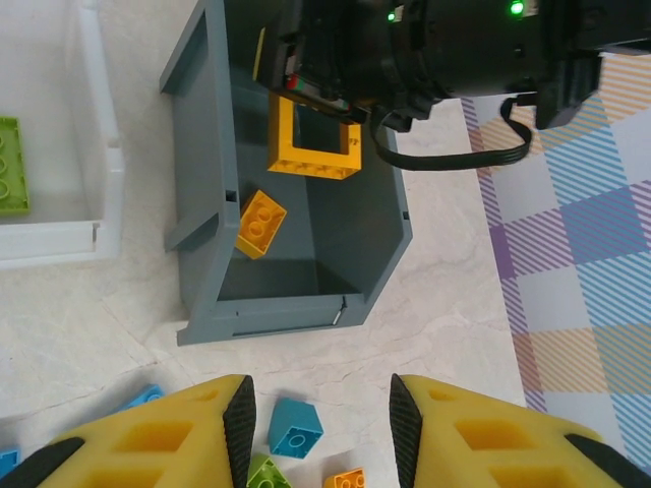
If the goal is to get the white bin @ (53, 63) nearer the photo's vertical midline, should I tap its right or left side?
left
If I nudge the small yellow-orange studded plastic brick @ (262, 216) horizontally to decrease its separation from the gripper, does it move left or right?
right
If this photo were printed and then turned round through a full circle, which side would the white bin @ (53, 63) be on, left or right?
left
